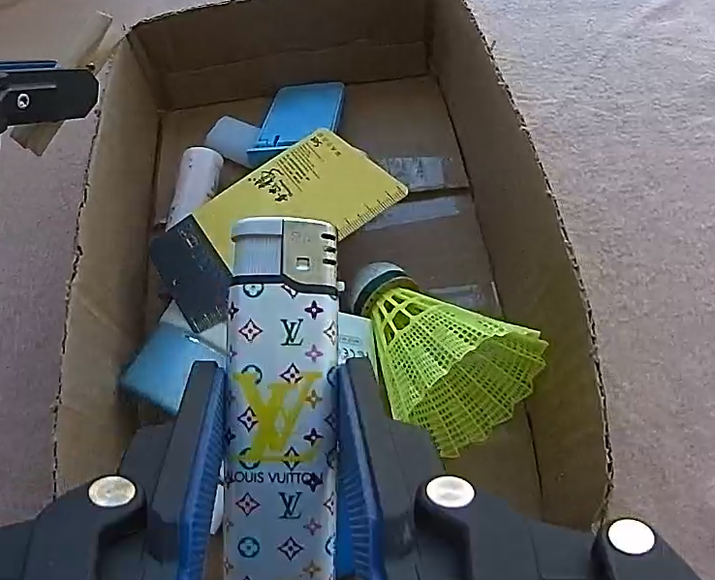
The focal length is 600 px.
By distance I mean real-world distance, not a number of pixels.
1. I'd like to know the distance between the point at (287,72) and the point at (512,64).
That's roughly 13.0 centimeters.
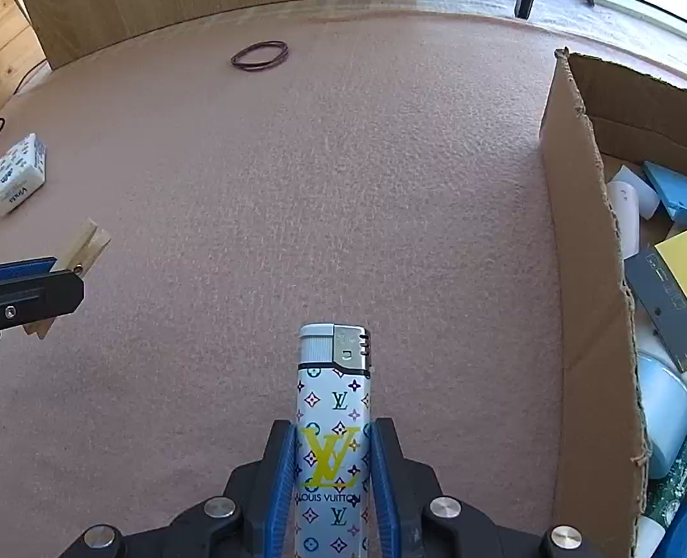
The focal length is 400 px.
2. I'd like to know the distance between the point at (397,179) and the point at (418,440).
That's roughly 13.1 centimeters.
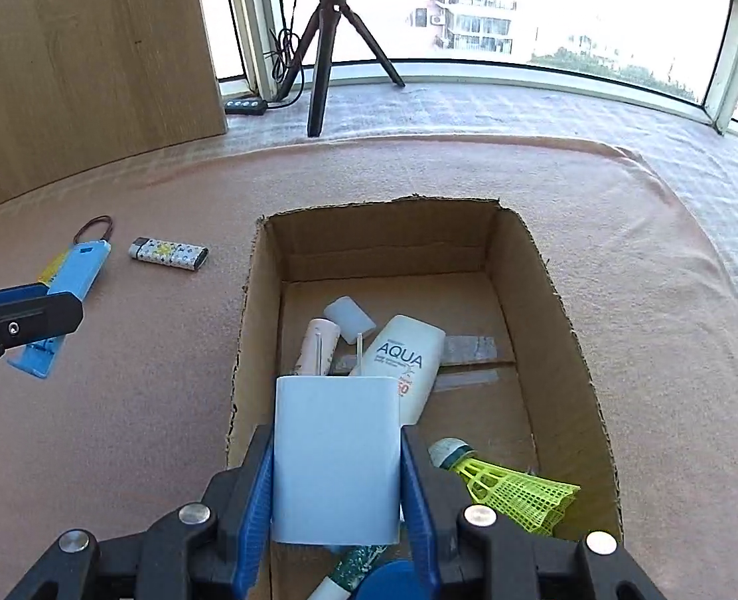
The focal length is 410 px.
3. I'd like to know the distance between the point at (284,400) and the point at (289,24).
That's roughly 51.5 centimeters.
